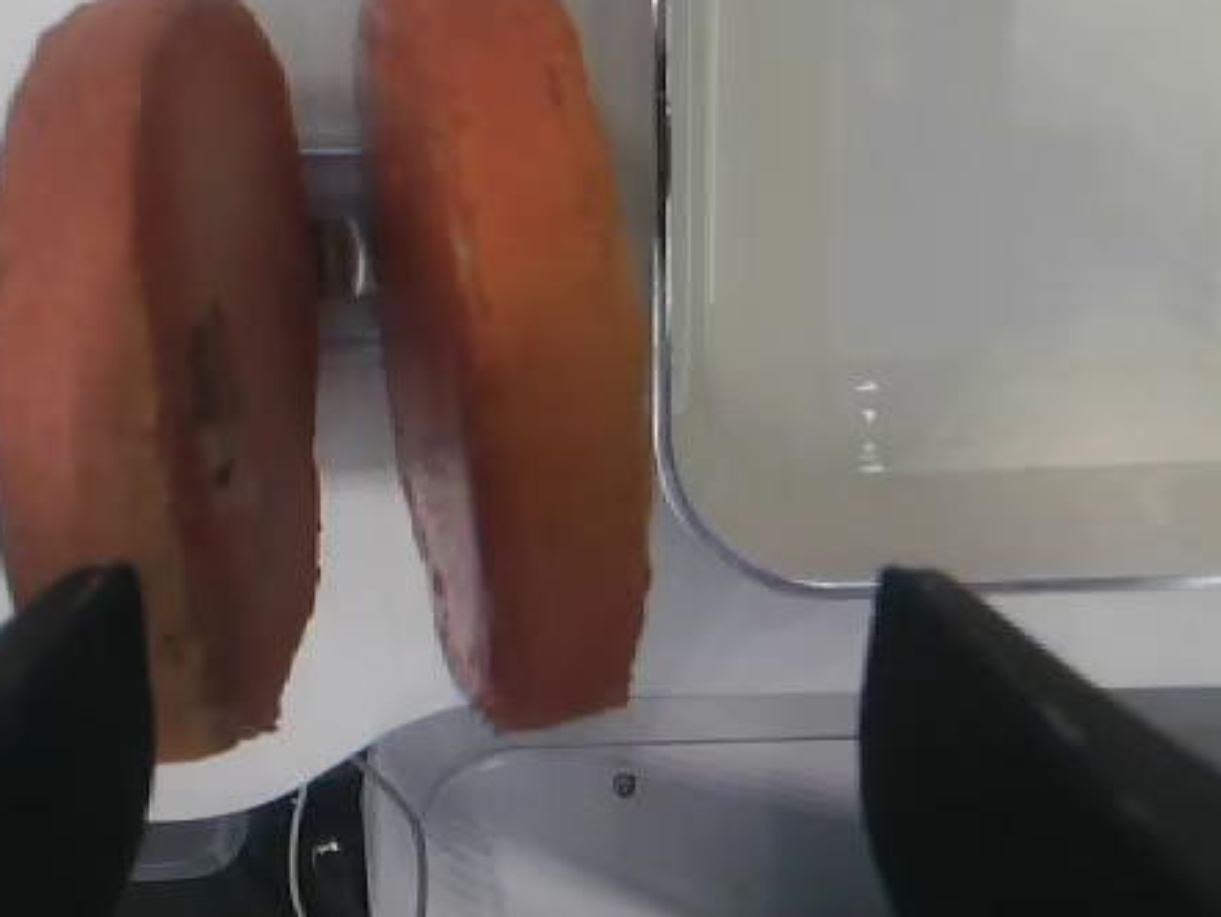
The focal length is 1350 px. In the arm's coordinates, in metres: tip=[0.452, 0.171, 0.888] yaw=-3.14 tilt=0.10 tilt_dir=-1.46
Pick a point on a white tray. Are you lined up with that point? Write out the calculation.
White tray: pixel (680, 261)
Where the gripper would land: (508, 555)
Offset right in the image: about 0.028 m
Offset up in the image: about 0.009 m
Image right, in the arm's axes = (cos(yaw), sin(yaw)) = (cos(-3.14), sin(-3.14)) = (-1.000, -0.002)
Image up, in the arm's axes = (-sin(yaw), cos(yaw)) = (0.002, -1.000)
Move = offset right * image right + offset up * image up = 0.028 * (-1.000, -0.002) + 0.009 * (0.002, -1.000) = (-0.028, -0.009) m
Target = tip + move = (0.452, 0.171) + (-0.028, -0.009) = (0.424, 0.162) m
Distance to move = sqrt((-0.028)^2 + (-0.009)^2) = 0.029 m
Lined up (within 0.02 m)? 0.029 >= 0.02, so no
